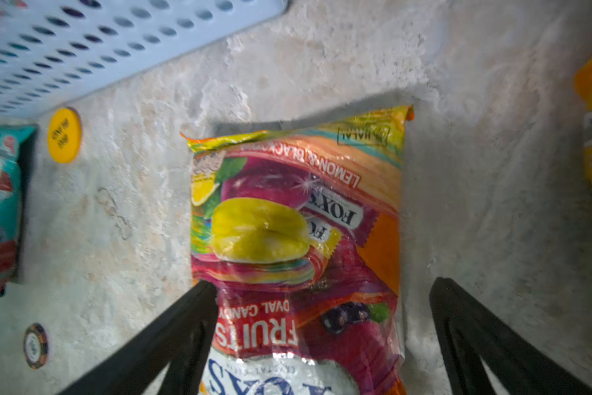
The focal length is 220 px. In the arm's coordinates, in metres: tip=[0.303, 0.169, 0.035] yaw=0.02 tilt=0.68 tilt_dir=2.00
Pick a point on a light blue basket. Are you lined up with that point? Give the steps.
Light blue basket: at (73, 45)
Going straight down, the gripper lands at: (328, 311)
Error right in the image ≈ -0.155 m
Error up in the image ≈ 0.142 m
Image right, in the arm's axes = (cos(yaw), sin(yaw)) = (cos(0.02), sin(0.02)) = (1.000, 0.020)
Image up, in the arm's axes = (-sin(yaw), cos(yaw)) = (-0.020, 1.000)
Move = error right × image right + error up × image up = -0.155 × (1.000, 0.020) + 0.142 × (-0.020, 1.000) = (-0.158, 0.139) m
Goal = tip + move = (0.303, 0.169) + (-0.158, 0.139) = (0.145, 0.308) m
Length of the move = √((-0.158)² + 0.139²) = 0.210 m
Lined up (within 0.02 m)? 0.210 ≥ 0.02, so no
